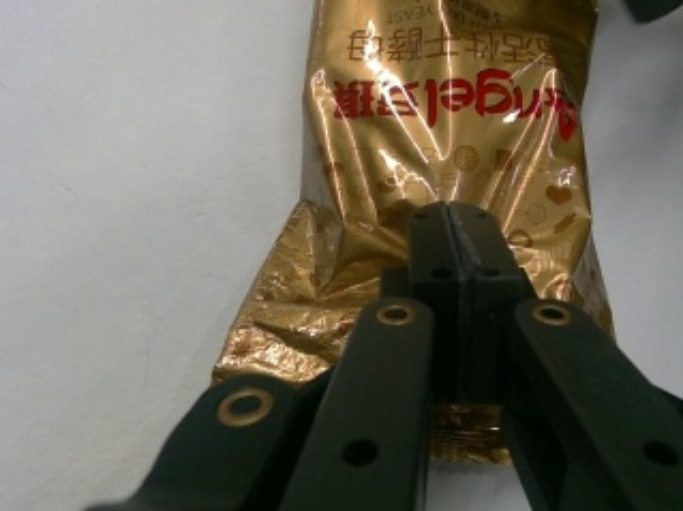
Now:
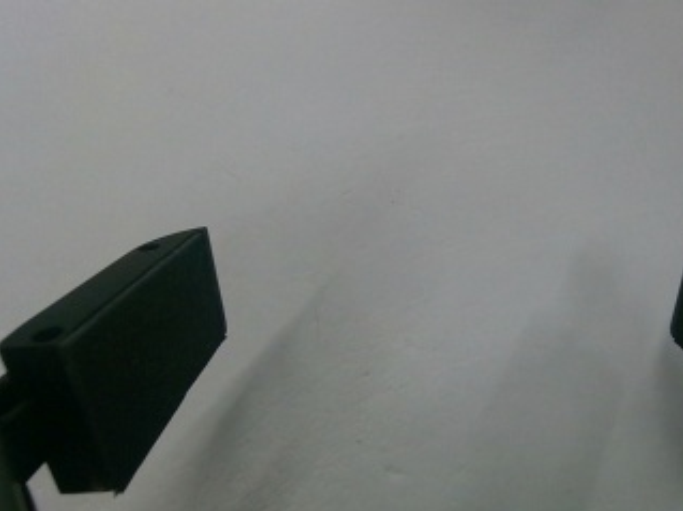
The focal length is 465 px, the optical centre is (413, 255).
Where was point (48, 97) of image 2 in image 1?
out of view
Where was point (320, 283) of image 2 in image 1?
[156, 313]
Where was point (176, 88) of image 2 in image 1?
[12, 86]
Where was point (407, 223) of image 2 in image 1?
[260, 250]
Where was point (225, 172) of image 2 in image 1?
[62, 186]
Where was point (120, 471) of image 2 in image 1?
on the gripper
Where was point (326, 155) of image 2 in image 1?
[180, 173]
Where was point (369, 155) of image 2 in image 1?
[227, 175]
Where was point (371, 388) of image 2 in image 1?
hidden
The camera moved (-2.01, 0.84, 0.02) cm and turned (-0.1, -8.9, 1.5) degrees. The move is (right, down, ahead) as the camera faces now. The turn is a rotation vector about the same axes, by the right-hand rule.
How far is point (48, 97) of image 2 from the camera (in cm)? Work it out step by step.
Same point in image 1: out of view, so can't triangulate
Estimated depth ~ 16.1 cm
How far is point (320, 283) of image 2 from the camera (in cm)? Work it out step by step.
Same point in image 1: (156, 313)
Lens distortion: small
Without the rotation = (156, 313) rotated by (0.1, 8.9, -1.5) degrees = (245, 314)
Disparity in x = 245 - 320 = -75 px
Pixels from centre = 245 - 413 = -168 px
Depth = (focal length * move right - pixels from centre * move ahead) / disparity = (465 * (-2.01) - (-168) * 0.02) / (-75) = (-934.65 - (-3.36)) / (-75) = -931.29 / (-75) = 12.4 cm
